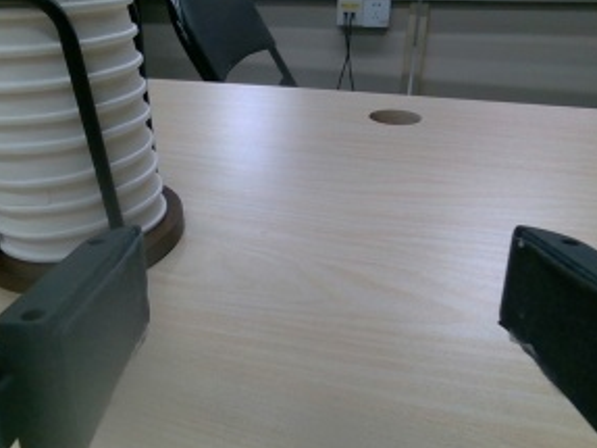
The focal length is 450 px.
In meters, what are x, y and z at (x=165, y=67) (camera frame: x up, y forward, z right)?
(0.604, 1.724, -0.515)

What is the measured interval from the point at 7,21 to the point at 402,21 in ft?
4.940

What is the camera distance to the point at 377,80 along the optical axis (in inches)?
62.12

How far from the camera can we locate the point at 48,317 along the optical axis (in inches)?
2.47

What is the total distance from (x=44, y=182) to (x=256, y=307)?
105 millimetres

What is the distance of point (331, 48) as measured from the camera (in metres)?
1.565

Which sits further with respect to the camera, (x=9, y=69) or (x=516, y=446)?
(x=9, y=69)

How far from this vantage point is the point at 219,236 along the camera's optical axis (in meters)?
0.250

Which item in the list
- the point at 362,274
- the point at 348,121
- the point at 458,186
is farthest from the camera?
the point at 348,121

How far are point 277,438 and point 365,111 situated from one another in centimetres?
36.4

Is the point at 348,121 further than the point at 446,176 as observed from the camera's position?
Yes

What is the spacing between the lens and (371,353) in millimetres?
177

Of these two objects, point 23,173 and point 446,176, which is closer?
point 23,173

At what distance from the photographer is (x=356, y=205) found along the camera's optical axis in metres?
0.282

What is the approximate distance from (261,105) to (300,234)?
0.260 meters

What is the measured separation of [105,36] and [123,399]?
0.141m

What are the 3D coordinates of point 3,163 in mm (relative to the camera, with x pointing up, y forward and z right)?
(25, 183, -123)

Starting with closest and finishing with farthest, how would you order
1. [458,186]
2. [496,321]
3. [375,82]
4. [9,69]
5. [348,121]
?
[9,69], [496,321], [458,186], [348,121], [375,82]

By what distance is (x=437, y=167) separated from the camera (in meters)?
0.333

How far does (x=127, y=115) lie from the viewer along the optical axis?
20.2 centimetres

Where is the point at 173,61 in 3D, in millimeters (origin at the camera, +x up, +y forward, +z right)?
(620, 1702, -477)

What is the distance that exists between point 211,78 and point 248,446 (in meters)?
0.704

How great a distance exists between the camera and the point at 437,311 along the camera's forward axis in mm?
198
